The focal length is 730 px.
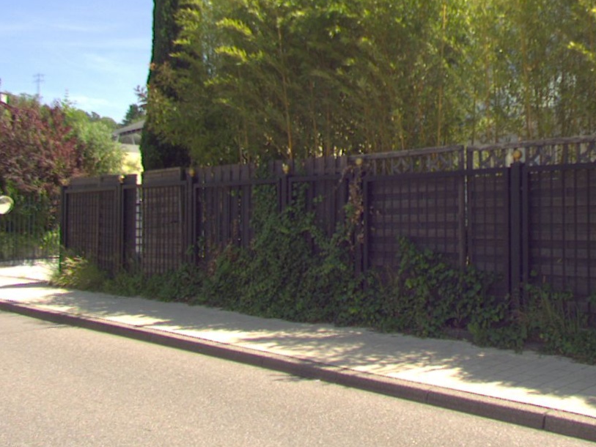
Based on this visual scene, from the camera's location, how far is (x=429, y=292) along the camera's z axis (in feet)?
25.9

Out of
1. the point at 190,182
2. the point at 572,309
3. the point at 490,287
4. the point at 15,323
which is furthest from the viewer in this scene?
the point at 190,182

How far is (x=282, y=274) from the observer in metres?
9.53

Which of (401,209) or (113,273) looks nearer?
(401,209)

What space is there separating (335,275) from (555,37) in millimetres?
3762

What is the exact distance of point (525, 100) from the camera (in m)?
8.06

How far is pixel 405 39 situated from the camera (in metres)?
8.37

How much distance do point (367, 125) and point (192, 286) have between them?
13.0 ft

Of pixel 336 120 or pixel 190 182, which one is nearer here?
pixel 336 120

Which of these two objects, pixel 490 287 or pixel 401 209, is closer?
pixel 490 287

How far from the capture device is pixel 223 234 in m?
10.8

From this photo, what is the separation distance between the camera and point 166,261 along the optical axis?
1201 cm

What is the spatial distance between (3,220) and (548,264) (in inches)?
631

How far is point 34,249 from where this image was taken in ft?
65.9

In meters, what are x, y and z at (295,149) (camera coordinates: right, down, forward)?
(-0.02, -0.99, 10.04)

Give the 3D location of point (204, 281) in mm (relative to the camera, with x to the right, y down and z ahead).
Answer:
(-1334, 823, 10962)

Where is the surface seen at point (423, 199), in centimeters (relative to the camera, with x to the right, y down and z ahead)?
(142, -26, 811)

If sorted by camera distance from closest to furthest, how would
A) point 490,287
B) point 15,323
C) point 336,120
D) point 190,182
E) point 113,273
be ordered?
point 490,287, point 336,120, point 15,323, point 113,273, point 190,182

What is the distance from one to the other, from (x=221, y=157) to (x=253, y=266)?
186cm

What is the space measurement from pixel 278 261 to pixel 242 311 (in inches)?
31.2

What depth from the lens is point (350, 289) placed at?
345 inches

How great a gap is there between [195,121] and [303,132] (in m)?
1.97

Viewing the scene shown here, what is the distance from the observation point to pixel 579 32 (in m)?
7.18
